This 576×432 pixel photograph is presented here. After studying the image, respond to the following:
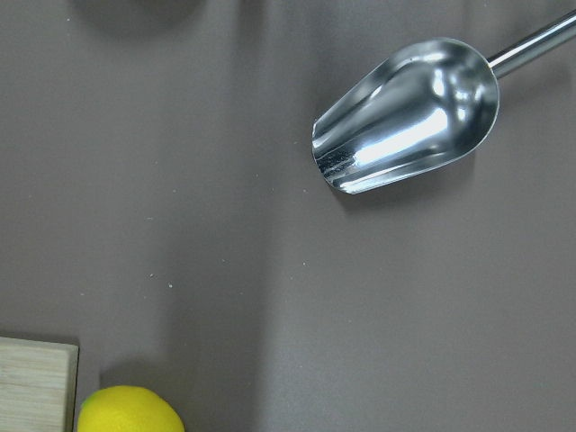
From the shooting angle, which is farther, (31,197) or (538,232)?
(31,197)

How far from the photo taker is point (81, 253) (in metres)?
0.370

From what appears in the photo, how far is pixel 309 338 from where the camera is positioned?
35.4 centimetres

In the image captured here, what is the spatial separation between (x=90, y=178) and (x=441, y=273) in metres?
0.317

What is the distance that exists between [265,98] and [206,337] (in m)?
0.214

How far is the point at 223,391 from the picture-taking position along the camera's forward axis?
0.357 meters

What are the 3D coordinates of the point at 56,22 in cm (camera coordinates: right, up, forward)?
(-21.3, 17.6, 37.9)

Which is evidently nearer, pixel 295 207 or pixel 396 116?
pixel 396 116

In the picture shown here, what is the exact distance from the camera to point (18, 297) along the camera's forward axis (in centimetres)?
37.2

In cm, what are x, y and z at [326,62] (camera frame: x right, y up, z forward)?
(3.2, 13.2, 36.2)

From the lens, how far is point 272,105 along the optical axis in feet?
1.193

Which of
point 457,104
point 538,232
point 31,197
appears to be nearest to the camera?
point 457,104

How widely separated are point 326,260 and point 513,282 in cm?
15.6

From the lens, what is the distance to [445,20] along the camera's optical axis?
14.05 inches

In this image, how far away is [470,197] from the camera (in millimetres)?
350

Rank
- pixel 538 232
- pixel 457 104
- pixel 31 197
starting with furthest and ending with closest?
pixel 31 197, pixel 538 232, pixel 457 104

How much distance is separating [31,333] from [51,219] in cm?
10.3

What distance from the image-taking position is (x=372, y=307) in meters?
0.352

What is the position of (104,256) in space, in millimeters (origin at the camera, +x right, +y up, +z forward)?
(-163, -37, 368)

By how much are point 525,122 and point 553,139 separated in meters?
0.026

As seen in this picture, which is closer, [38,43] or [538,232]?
[538,232]

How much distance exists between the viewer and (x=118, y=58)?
0.374 metres

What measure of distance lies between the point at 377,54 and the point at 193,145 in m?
0.178
